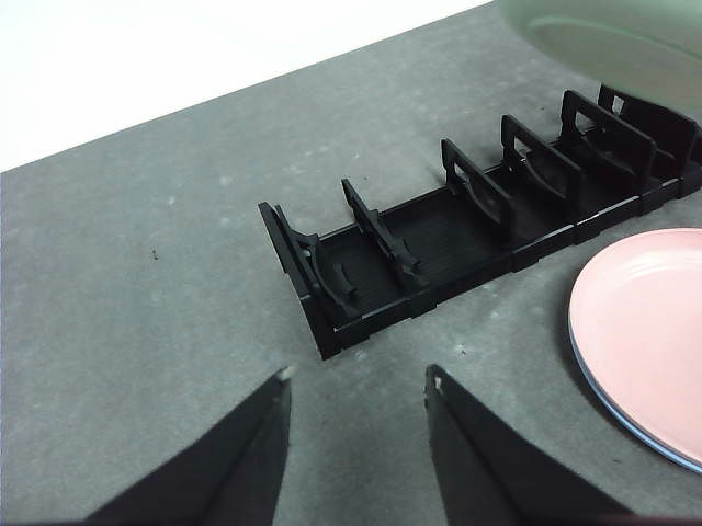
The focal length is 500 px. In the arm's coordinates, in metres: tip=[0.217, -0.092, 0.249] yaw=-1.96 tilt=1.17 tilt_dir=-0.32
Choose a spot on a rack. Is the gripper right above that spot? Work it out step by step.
Rack: at (471, 230)
Spot straight below the gripper: below the image
Offset right in the image ~ 0.069 m
Offset up in the image ~ 0.282 m
Image right, in the arm's axes = (cos(yaw), sin(yaw)) = (cos(-1.96), sin(-1.96)) = (-0.379, -0.925)
Image up, in the arm's axes = (-sin(yaw), cos(yaw)) = (0.925, -0.379)
Move = offset right * image right + offset up * image up = 0.069 * (-0.379, -0.925) + 0.282 * (0.925, -0.379) = (0.235, -0.171) m
Goal = tip + move = (0.217, -0.092) + (0.235, -0.171) = (0.452, -0.263) m
Length of the move = sqrt(0.235**2 + (-0.171)**2) = 0.291 m
Lined up (within 0.02 m)? 0.291 >= 0.02, so no
